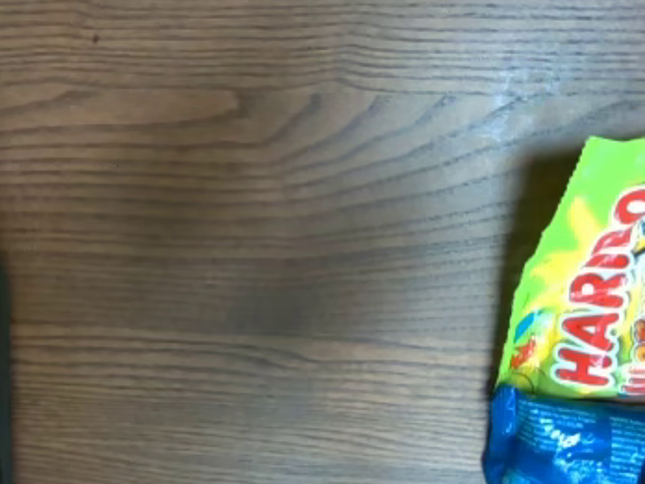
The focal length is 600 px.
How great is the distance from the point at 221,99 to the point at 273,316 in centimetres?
11.1

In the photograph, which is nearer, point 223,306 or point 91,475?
point 223,306

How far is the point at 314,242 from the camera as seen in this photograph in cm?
30.0

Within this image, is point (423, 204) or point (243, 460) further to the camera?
point (243, 460)

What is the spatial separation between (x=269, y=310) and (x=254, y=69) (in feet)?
0.390

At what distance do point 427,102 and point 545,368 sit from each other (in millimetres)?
139

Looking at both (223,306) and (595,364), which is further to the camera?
(223,306)

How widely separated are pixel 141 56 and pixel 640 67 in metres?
0.231

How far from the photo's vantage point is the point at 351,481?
32.2 centimetres

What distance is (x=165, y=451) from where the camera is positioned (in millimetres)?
326

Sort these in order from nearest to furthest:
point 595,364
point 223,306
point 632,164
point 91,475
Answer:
point 632,164 < point 595,364 < point 223,306 < point 91,475

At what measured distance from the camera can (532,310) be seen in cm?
28.4

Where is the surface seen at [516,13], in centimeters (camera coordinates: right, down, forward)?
(8.7, -10.3, 27.6)

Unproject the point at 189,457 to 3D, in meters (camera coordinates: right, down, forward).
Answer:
(-0.073, 0.119, 0.326)

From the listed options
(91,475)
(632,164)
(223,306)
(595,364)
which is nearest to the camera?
(632,164)

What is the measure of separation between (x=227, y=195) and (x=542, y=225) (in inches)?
6.05

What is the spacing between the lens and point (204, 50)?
0.288m

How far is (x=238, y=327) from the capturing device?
1.020 feet

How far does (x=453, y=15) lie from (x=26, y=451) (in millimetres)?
322

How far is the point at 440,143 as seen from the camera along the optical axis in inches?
11.34

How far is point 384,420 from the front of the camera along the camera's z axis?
314 millimetres

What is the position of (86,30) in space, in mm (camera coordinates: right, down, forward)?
(-114, -102, 290)

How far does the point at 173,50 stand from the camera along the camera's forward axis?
0.949 feet
